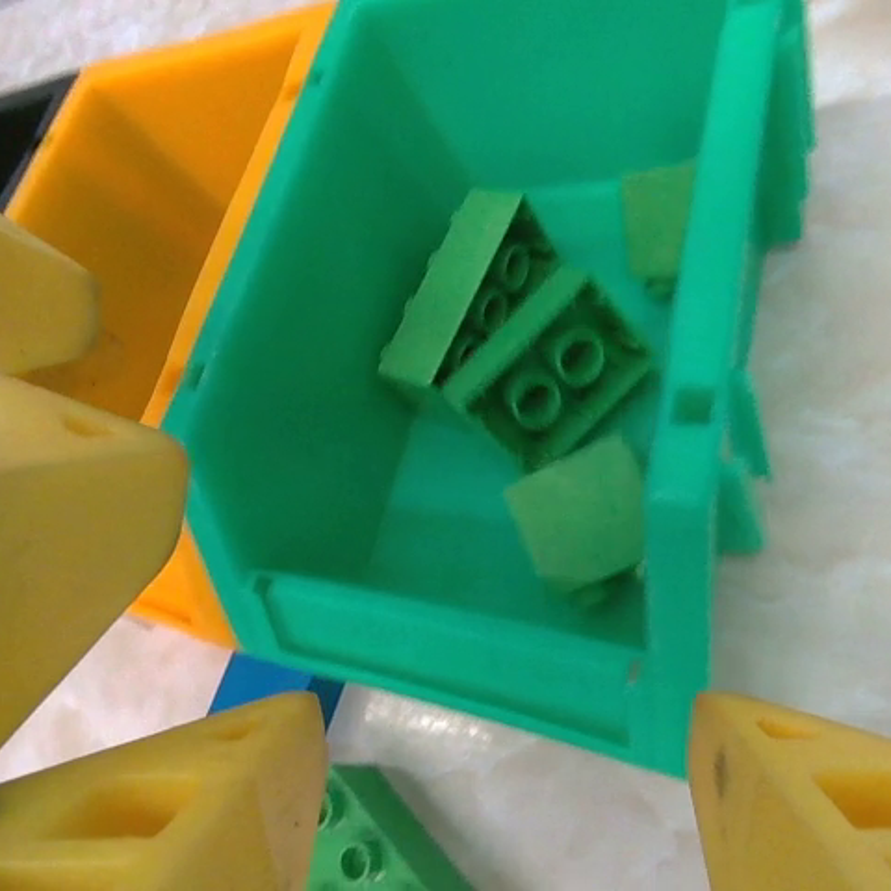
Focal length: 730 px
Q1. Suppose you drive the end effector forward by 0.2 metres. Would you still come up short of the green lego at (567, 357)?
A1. Nope.

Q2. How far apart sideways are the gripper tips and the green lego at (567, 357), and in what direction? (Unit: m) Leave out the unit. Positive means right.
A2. 0.017

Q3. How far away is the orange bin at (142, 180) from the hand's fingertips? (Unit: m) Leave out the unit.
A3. 0.264

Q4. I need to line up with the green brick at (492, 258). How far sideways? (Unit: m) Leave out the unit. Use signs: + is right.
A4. -0.003

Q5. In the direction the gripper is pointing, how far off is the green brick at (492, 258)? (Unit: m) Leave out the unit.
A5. 0.141

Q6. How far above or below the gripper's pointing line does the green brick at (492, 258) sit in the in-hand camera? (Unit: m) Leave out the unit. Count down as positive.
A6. -0.032

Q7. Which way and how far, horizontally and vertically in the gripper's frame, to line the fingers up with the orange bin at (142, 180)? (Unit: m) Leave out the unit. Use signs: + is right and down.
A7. -0.136, -0.046

